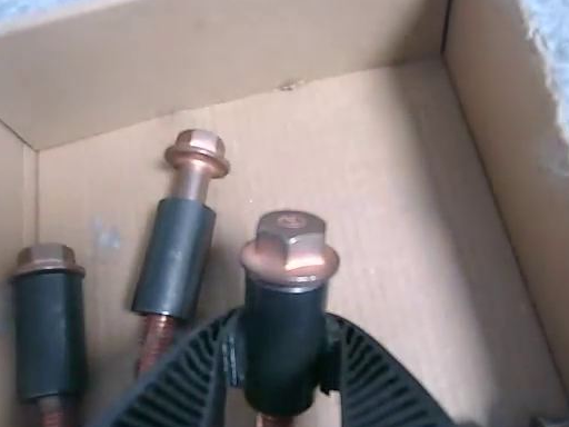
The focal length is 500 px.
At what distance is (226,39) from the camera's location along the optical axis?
143mm

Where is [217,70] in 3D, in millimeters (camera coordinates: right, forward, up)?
(-20, 153, 43)

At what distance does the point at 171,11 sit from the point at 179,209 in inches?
1.99

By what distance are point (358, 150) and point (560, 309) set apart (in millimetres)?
70

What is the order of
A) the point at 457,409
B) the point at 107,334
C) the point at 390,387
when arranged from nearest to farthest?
1. the point at 390,387
2. the point at 457,409
3. the point at 107,334

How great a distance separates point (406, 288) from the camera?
13.4 cm

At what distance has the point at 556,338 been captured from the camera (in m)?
0.118

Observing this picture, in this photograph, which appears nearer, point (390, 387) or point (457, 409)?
point (390, 387)

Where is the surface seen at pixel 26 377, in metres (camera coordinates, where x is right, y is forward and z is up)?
(-0.064, 0.128, -0.041)

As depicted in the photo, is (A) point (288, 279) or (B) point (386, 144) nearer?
(A) point (288, 279)

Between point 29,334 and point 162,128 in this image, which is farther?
point 162,128

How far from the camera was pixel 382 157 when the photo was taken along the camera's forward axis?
0.488 feet

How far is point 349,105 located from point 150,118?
6.5 cm

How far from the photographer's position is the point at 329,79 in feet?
0.531

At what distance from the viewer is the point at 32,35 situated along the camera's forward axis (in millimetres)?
130

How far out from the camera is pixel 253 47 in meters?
0.147

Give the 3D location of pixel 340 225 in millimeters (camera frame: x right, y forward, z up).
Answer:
(16, 144, -3)

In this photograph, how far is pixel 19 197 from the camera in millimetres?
153

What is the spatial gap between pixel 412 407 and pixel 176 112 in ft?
0.387

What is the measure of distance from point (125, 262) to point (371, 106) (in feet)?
0.290

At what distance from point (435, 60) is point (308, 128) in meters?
0.045

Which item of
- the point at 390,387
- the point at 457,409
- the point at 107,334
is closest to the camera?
the point at 390,387

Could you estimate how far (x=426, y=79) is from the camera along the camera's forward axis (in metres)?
0.156
